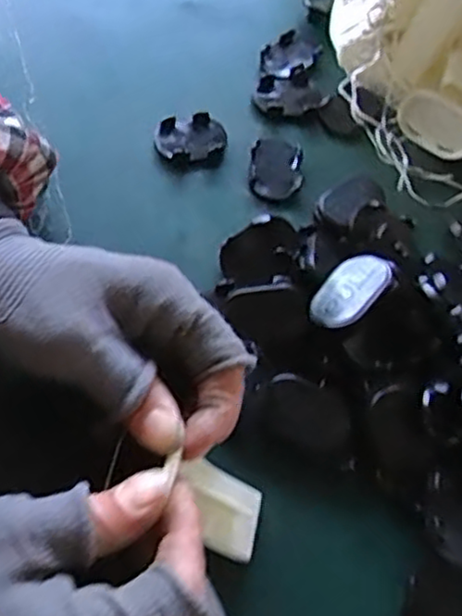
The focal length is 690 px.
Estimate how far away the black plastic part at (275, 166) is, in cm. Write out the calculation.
Edges: (275, 137), (275, 203)
Actual size ≈ 3.9 cm
Size in the image = 203 - 137 = 66 px
Distance from the camera = focal length × actual size / size in the image = 690 × 3.9 / 66 = 40.8 cm
